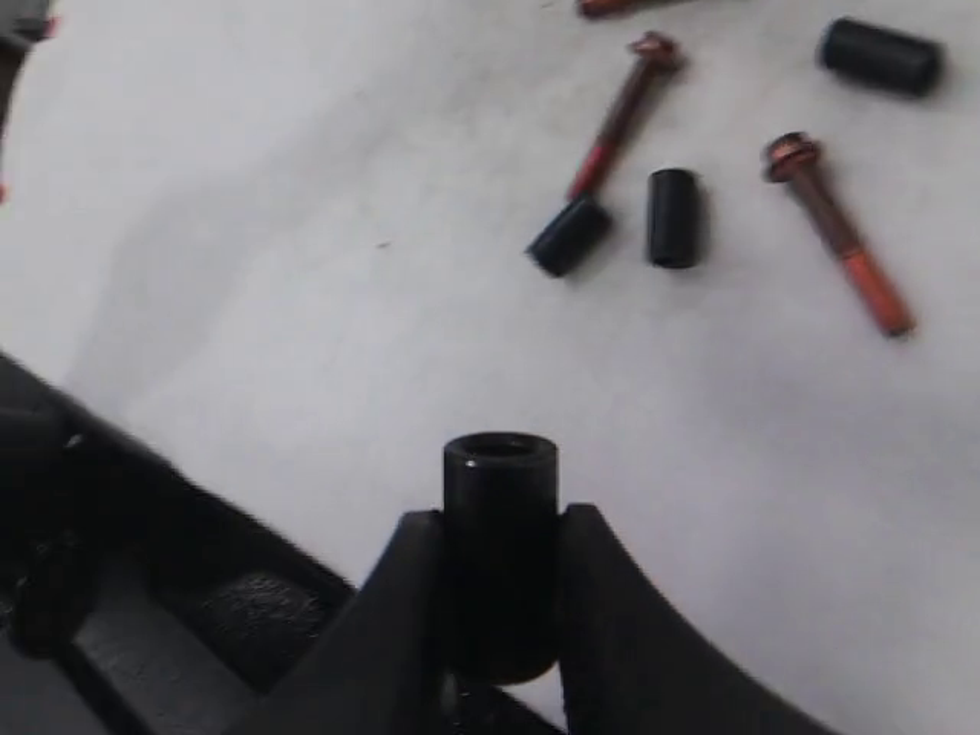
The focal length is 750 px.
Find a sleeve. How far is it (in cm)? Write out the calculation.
Position in the image: (501, 476)
Opposite edges: (500, 432), (500, 685)
Size in the image = 685 - 432 = 253 px
Actual size ≈ 3.6 cm
Distance from the camera = focal length · actual size / size in the image = 750 · 3.6 / 253 = 10.7 cm
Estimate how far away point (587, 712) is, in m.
0.08
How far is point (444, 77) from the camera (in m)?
0.36
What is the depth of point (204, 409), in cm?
42.4
